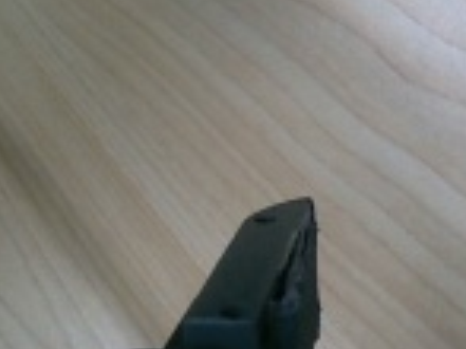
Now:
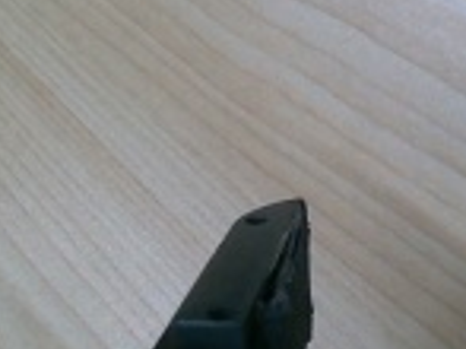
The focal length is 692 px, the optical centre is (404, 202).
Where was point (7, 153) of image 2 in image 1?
[93, 247]
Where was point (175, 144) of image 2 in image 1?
hidden
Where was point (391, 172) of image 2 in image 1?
[455, 310]
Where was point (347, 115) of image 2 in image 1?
[417, 250]
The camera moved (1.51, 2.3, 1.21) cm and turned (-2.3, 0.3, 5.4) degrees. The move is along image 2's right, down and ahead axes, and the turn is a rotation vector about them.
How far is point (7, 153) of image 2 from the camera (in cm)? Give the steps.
Match in image 1: (93, 247)
Lens distortion: small
Corrected for the turn = (93, 247) rotated by (2.3, -0.3, -5.4) degrees = (94, 248)
Disparity in y = 248 - 153 = 95 px
Pixels from centre = 248 - 202 = 46 px
Depth = (focal length * move down - pixels from centre * move ahead) / disparity = (692 * 2.3 - 46 * 1.21) / 95 = (1591.6 - 55.66) / 95 = 1535.94 / 95 = 16.2 cm
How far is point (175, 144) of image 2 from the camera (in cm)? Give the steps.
Match in image 1: hidden, so can't triangulate
Estimated depth ≈ 15.4 cm
